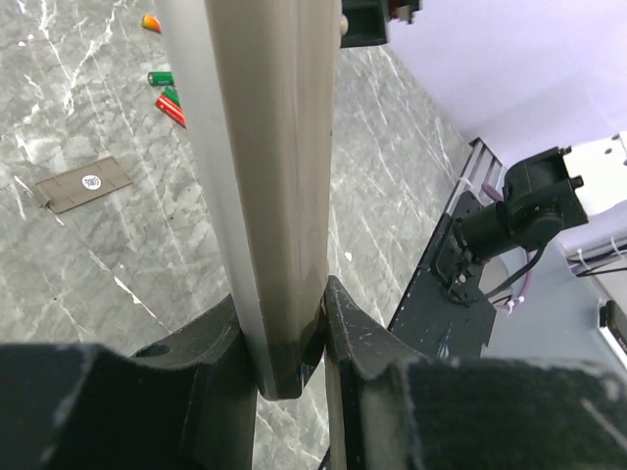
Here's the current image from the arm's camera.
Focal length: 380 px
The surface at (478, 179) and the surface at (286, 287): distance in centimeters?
63.8
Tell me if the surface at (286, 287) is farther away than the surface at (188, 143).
no
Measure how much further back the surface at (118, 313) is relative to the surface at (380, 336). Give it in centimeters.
14.5
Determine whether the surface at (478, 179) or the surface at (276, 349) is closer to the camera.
surface at (276, 349)
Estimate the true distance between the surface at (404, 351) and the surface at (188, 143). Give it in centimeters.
28.7
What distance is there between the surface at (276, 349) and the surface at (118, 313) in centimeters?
18.2
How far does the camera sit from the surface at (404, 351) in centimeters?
7.9
